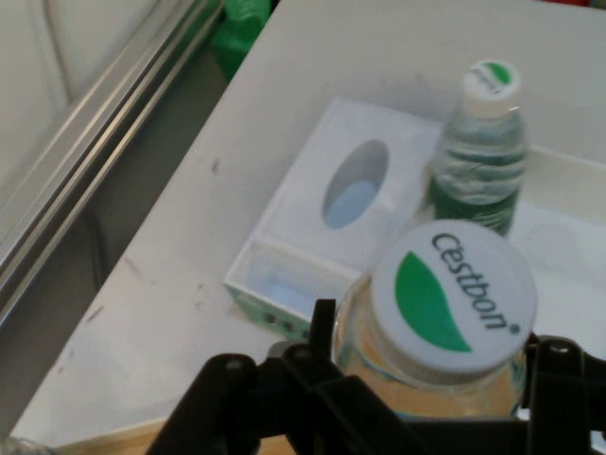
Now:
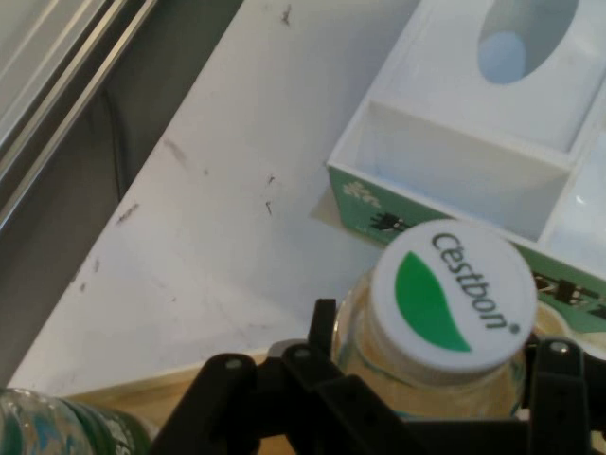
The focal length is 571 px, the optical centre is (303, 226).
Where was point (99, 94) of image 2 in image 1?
[80, 220]
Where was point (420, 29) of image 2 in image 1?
[289, 191]
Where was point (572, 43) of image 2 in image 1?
[380, 202]
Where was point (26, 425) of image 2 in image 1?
out of view
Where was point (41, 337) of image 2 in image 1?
[29, 409]
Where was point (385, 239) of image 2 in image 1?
[276, 328]
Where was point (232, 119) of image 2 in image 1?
[175, 242]
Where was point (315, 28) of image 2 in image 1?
[237, 174]
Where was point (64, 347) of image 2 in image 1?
[46, 416]
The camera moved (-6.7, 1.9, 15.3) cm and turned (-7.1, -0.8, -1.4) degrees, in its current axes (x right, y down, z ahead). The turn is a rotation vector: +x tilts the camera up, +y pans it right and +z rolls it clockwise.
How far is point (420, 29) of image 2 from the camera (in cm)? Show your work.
Same point in image 1: (289, 191)
Lens distortion: small
With the camera's turn undone = (289, 191) rotated by (7.1, 0.8, 1.4) degrees = (299, 119)
Shift in x = 299 - 420 = -121 px
Pixels from centre = 299 - 303 = -4 px
Depth = (focal length * move right - pixels from centre * move ahead) / shift = (571 * (-6.7) - (-4) * 15.3) / (-121) = (-3825.7 - (-61.2)) / (-121) = -3764.5 / (-121) = 31.1 cm
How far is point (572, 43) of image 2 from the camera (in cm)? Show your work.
Same point in image 1: (380, 202)
Lens distortion: small
With the camera's turn undone = (380, 202) rotated by (7.1, 0.8, 1.4) degrees = (391, 132)
Shift in x = 391 - 572 = -181 px
Pixels from centre = 391 - 303 = 88 px
Depth = (focal length * move right - pixels from centre * move ahead) / shift = (571 * (-6.7) - 88 * 15.3) / (-181) = (-3825.7 - 1346.4) / (-181) = -5172.1 / (-181) = 28.6 cm
